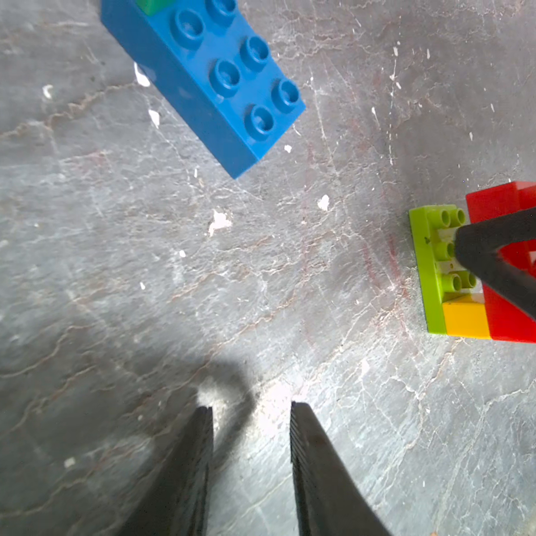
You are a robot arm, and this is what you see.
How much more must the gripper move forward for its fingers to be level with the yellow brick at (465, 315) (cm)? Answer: About 5.3 centimetres, forward only.
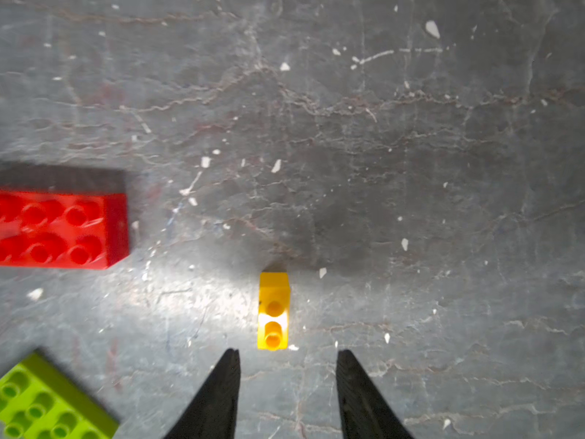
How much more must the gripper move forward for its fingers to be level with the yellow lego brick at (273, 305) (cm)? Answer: About 2.6 centimetres, forward only.
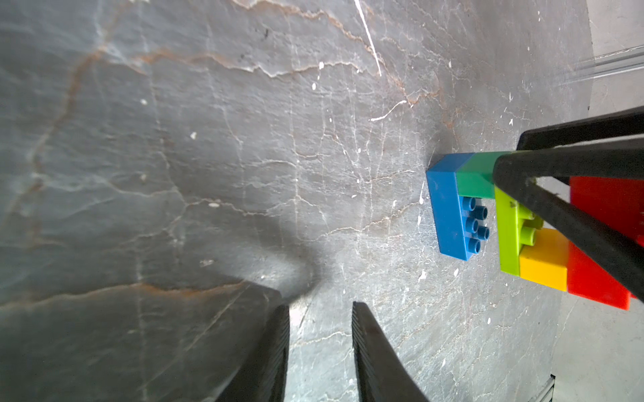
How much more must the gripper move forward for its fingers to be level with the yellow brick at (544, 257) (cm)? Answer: About 3.2 centimetres, forward only.
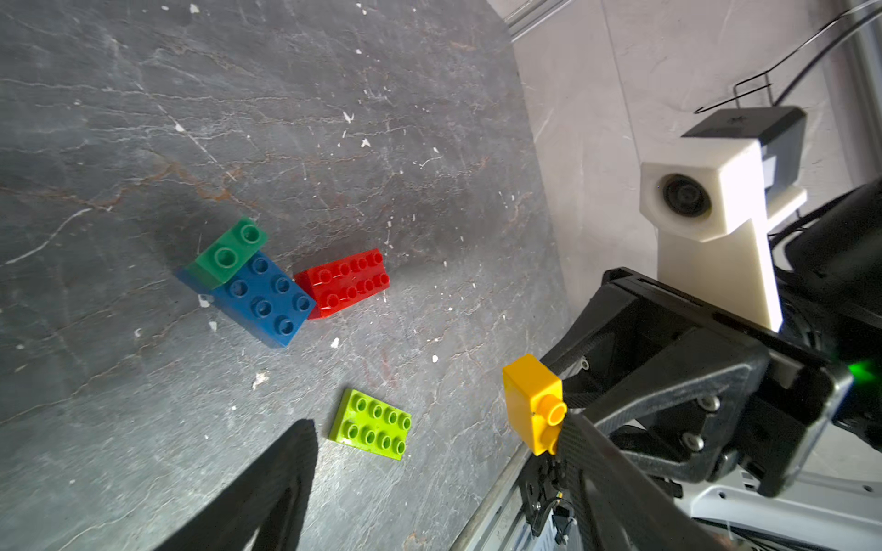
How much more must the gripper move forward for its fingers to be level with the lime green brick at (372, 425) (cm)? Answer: About 8.8 centimetres, forward only.
